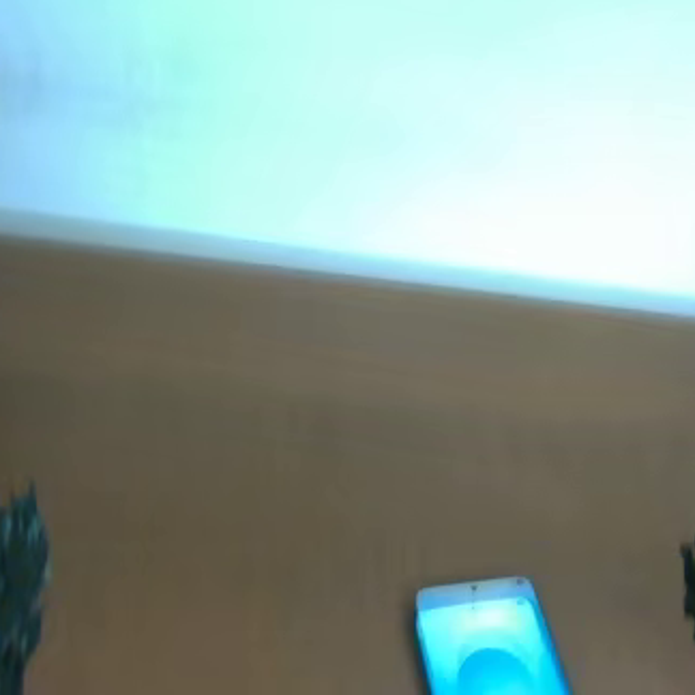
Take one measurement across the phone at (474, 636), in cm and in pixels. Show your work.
Real size ≈ 7.6 cm
Endpoints: (419, 636), (550, 636)
Size in the image = 550 - 419 = 131 px
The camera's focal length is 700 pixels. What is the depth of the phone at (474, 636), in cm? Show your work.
Depth = focal length · real size / size in the image = 700 · 7.6 / 131 = 40.6 cm
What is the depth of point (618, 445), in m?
0.51
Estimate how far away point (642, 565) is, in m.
0.44
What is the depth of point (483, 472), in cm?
47.3
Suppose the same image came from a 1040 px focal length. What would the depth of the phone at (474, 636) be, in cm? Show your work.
Depth = focal length · real size / size in the image = 1040 · 7.6 / 131 = 60.3 cm
